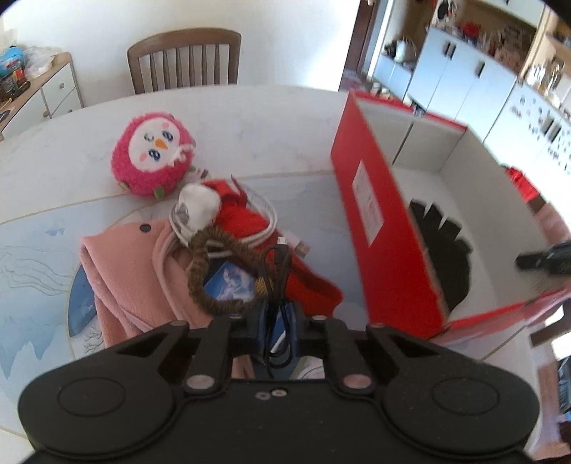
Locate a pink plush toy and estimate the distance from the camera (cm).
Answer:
(153,157), 24.1 cm

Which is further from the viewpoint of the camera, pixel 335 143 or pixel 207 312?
pixel 335 143

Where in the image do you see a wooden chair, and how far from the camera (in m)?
[186, 61], 0.840 m

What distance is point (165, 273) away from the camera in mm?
201

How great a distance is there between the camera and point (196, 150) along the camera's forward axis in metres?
0.34

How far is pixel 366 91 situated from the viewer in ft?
7.55

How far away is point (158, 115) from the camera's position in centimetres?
25.1

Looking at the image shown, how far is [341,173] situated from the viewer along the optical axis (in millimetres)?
305

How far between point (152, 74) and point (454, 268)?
115.8 centimetres

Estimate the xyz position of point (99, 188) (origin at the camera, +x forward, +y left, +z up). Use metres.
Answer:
(0.286, 0.239, 0.072)

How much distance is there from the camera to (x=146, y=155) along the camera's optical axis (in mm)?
239

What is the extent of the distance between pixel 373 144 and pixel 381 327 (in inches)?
6.92

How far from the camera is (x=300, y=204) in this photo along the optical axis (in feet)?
1.00

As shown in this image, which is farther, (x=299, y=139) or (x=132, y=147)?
(x=299, y=139)

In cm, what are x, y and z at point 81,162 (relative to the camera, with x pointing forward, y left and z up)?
(31.1, 30.7, 12.4)

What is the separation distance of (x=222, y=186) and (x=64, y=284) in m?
0.20

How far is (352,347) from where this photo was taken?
0.08 meters

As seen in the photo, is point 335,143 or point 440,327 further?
point 335,143

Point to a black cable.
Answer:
[275, 271]

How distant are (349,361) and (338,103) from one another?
20.51 inches

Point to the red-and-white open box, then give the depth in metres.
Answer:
(385, 250), 0.204 metres
